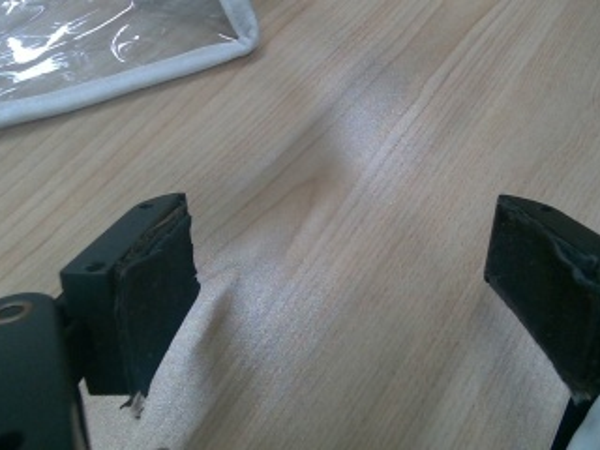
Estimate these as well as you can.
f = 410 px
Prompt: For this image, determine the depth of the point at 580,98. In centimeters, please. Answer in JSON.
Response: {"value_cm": 16.1}

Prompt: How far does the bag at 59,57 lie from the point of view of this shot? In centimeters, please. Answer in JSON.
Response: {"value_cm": 16.6}

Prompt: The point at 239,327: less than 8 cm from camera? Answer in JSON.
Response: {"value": false}

